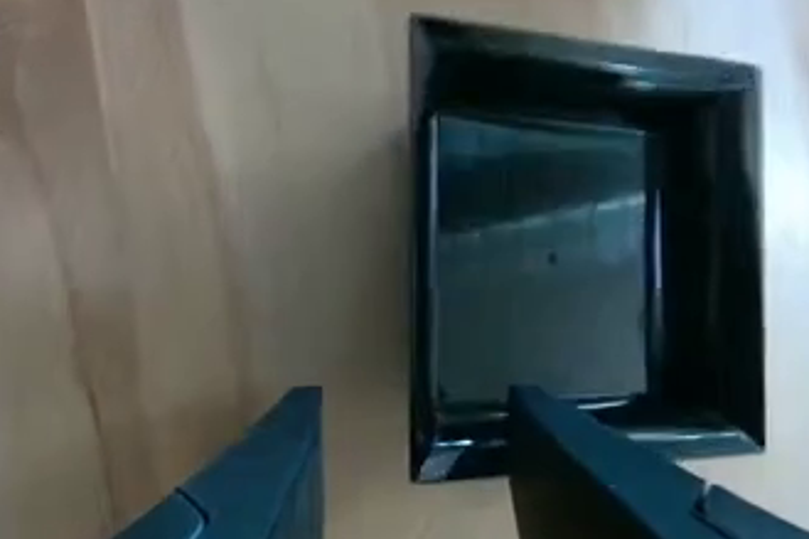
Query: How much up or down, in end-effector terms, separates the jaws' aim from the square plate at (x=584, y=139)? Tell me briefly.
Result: The square plate is 3.3 centimetres up.
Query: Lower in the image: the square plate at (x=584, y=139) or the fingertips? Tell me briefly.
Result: The fingertips are lower in the image.
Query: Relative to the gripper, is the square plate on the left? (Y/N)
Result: N
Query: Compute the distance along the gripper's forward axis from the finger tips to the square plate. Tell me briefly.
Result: About 3.5 centimetres.
